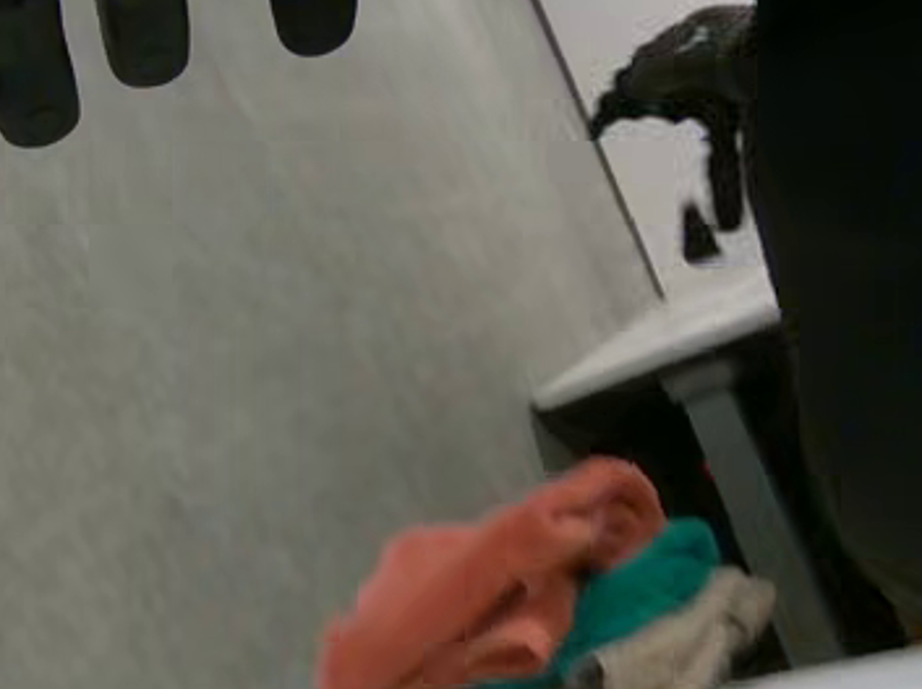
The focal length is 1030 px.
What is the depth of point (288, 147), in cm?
142.0
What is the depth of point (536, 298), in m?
1.992
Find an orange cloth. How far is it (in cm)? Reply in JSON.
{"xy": [463, 604], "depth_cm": 61.6}
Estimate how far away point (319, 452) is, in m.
1.246
